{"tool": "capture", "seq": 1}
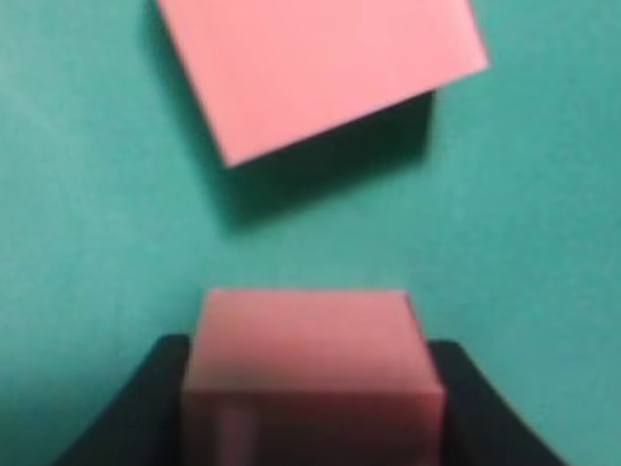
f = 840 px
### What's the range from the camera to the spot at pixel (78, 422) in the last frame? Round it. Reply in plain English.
It's about 13 cm away.

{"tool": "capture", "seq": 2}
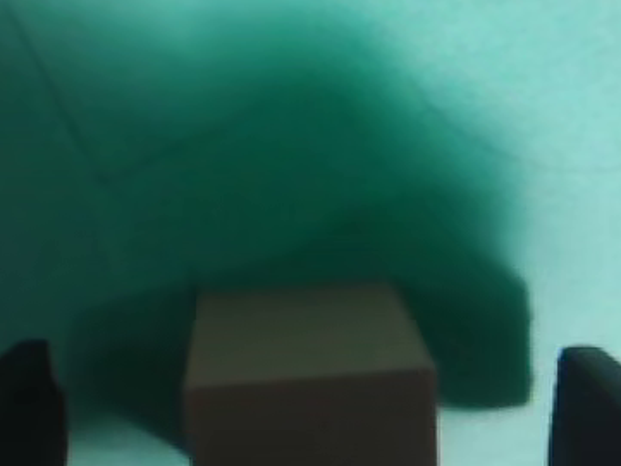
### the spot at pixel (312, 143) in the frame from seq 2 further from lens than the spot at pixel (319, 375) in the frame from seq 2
yep

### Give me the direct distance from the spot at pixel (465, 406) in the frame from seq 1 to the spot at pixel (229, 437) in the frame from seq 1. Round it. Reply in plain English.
About 3 cm.

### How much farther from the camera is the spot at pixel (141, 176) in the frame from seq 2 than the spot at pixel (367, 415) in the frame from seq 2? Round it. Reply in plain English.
The spot at pixel (141, 176) in the frame from seq 2 sits 2 cm further back.

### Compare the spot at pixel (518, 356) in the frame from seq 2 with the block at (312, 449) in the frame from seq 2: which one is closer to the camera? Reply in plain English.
The block at (312, 449) in the frame from seq 2, I think.

